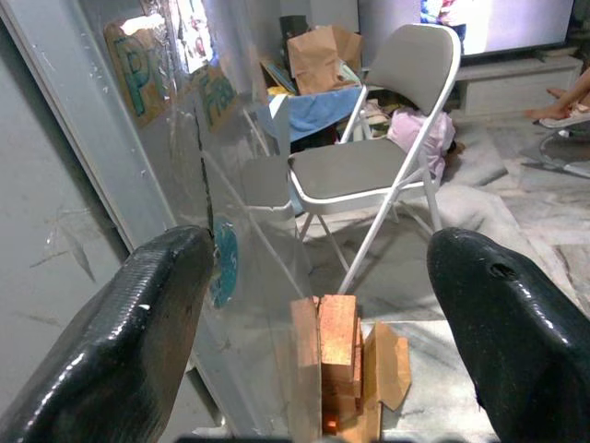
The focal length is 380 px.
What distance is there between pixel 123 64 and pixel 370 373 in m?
0.859

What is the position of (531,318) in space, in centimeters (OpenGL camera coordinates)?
(4.0, -1.6, -6.3)

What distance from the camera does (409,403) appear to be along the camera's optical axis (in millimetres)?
870

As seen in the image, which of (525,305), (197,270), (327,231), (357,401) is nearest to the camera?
(525,305)

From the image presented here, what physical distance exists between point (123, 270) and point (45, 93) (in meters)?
0.161

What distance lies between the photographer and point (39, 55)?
175 mm

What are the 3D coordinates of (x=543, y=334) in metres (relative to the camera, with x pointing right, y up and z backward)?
(0.040, -0.018, -0.061)

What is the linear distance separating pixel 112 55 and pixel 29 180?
0.085 m

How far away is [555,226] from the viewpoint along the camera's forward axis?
1256 mm

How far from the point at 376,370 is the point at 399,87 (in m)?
0.706

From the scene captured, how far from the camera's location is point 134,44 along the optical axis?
0.693ft

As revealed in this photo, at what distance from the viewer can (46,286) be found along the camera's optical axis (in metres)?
0.251

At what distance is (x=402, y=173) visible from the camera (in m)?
0.889

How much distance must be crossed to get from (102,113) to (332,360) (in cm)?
72.1

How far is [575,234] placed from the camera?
1.209 metres

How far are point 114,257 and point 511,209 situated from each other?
1445 millimetres

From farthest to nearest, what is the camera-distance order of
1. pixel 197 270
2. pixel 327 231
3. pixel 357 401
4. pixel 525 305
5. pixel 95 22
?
pixel 327 231
pixel 357 401
pixel 95 22
pixel 197 270
pixel 525 305

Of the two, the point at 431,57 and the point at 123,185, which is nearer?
the point at 123,185

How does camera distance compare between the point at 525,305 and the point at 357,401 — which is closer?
the point at 525,305

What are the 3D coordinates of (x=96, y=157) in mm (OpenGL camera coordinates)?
(-108, 35, -202)

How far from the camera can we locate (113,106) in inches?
7.58

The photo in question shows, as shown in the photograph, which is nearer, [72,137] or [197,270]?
[197,270]

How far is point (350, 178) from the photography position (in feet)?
3.205
